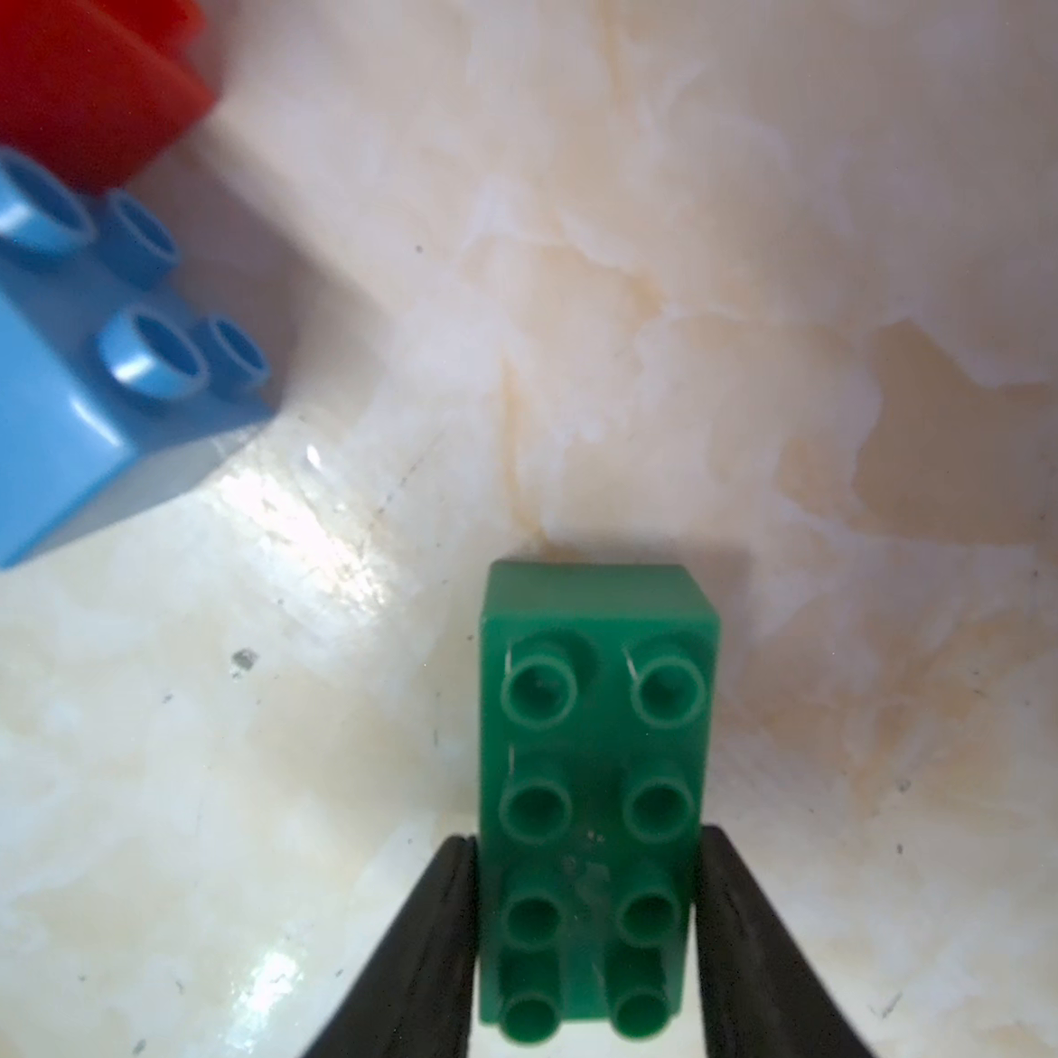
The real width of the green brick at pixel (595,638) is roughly 3.0 cm.
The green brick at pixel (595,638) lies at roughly 8.0 cm from the camera.
